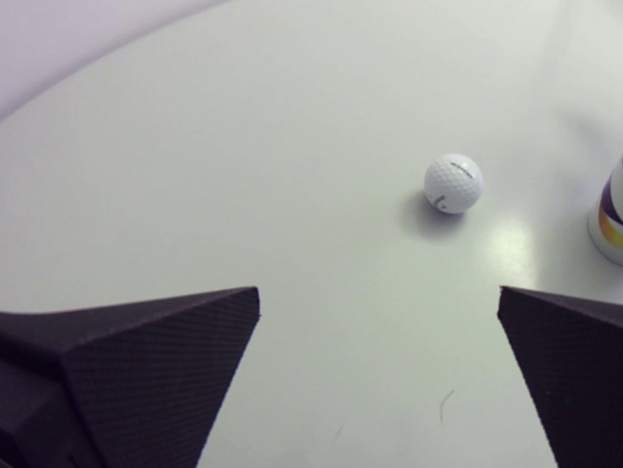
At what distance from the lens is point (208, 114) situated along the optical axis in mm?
361

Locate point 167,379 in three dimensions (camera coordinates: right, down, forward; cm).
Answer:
(-2.9, 2.9, 7.1)

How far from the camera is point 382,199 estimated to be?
29.3cm

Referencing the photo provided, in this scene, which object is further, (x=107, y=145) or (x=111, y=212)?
(x=107, y=145)

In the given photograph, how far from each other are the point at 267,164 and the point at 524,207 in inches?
8.34

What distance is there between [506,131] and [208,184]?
27.4cm

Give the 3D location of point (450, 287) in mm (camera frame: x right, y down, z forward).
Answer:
(92, 37, 249)

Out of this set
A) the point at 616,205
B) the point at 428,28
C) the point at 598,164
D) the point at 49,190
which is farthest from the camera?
the point at 428,28

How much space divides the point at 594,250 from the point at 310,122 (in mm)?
268

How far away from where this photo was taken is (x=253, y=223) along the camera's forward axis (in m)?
0.289

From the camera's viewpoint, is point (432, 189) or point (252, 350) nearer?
point (252, 350)

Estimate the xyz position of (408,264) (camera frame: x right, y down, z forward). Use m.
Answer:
(0.065, 0.021, 0.262)

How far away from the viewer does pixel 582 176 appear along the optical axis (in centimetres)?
29.2

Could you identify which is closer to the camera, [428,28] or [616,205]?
[616,205]

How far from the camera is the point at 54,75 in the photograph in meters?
0.428

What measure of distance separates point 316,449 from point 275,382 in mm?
47

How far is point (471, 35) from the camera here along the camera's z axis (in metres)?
0.429

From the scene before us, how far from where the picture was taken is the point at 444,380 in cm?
21.6

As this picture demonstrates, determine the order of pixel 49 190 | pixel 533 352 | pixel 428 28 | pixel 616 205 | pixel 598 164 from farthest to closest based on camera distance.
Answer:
pixel 428 28
pixel 49 190
pixel 598 164
pixel 616 205
pixel 533 352

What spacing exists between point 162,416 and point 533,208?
30.0cm

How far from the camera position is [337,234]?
0.914ft

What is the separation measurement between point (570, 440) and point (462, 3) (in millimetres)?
604

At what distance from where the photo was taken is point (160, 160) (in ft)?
1.087
